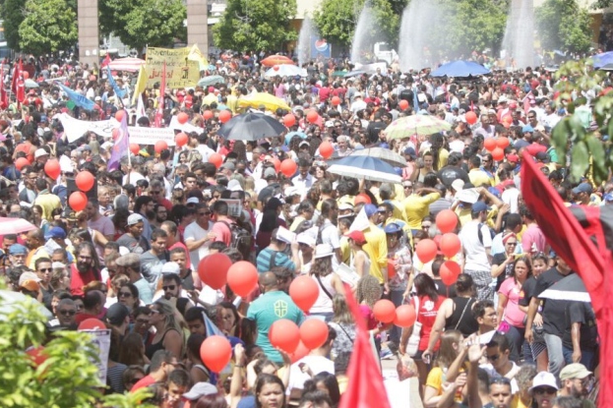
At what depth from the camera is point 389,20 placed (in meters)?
66.2

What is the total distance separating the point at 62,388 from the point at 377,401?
108 cm

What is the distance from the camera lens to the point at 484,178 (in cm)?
1532

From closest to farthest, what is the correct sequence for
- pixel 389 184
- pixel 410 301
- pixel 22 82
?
pixel 410 301
pixel 389 184
pixel 22 82

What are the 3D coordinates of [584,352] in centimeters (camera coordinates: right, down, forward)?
(209, 111, 1014)

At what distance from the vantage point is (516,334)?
10446 millimetres

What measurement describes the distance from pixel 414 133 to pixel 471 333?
954 centimetres

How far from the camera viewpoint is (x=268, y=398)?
7.70 m

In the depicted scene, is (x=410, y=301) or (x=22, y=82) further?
(x=22, y=82)

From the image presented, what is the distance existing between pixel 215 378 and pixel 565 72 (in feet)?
15.2

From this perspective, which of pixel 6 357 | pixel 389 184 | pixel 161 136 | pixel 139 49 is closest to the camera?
pixel 6 357

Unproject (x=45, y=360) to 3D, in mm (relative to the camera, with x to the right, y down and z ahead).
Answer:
(-910, 546, 4761)

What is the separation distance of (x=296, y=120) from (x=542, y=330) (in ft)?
50.3

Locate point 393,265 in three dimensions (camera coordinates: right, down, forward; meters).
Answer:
(0.78, 0.56, 12.22)

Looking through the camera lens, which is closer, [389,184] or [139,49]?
[389,184]

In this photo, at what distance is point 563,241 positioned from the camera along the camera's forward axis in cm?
576

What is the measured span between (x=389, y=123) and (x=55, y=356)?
2011cm

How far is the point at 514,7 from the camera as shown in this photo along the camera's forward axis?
63.0 m

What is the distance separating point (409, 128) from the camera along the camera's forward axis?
63.8 feet

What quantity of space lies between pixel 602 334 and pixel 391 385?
317cm

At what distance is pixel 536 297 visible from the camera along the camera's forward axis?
10.5 metres

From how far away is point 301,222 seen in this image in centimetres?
1299
